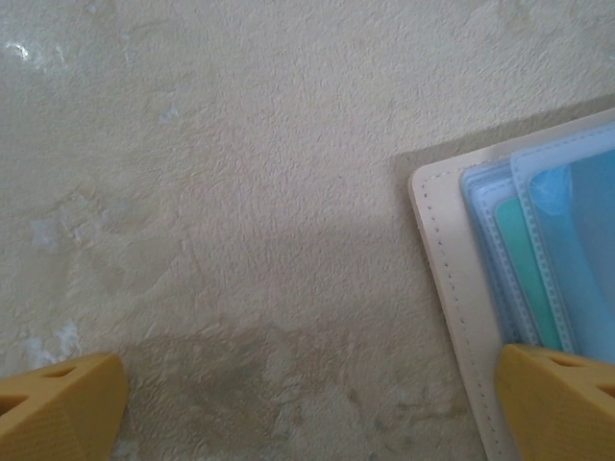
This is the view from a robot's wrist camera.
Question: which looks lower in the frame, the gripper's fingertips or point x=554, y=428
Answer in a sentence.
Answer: In the frame, point x=554, y=428 appears lower than the gripper's fingertips.

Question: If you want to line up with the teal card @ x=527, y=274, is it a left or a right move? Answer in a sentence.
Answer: To center on the teal card @ x=527, y=274, the arm must translate right.

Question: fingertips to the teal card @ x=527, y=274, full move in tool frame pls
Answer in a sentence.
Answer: It's 5.2 cm to the right, 2.4 cm up and 0.5 cm forward.

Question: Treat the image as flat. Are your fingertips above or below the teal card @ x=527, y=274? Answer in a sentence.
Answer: In the image, the fingertips are below the teal card @ x=527, y=274.

